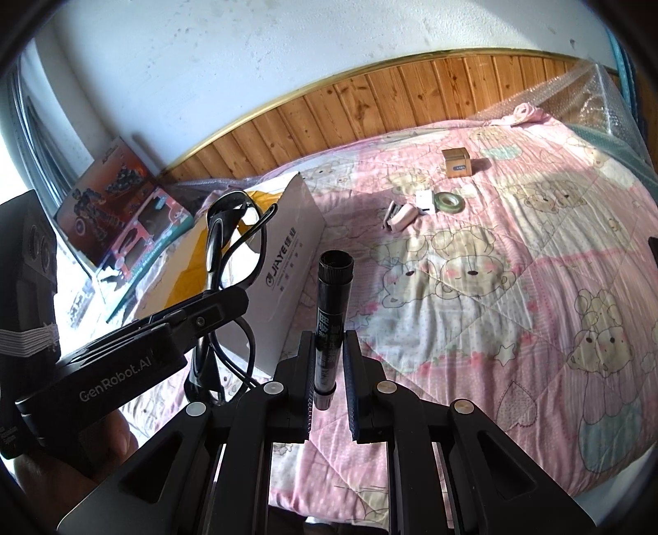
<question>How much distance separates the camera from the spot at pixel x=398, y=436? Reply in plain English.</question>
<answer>Relative to the camera, the spot at pixel x=398, y=436 sits at a depth of 0.056 m.</answer>
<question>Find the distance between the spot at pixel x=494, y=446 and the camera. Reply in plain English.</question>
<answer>The distance between the lens and the spot at pixel x=494, y=446 is 0.046 m.</answer>
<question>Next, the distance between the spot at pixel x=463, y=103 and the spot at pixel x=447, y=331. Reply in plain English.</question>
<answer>The straight-line distance between the spot at pixel x=463, y=103 and the spot at pixel x=447, y=331 is 0.645 m.</answer>
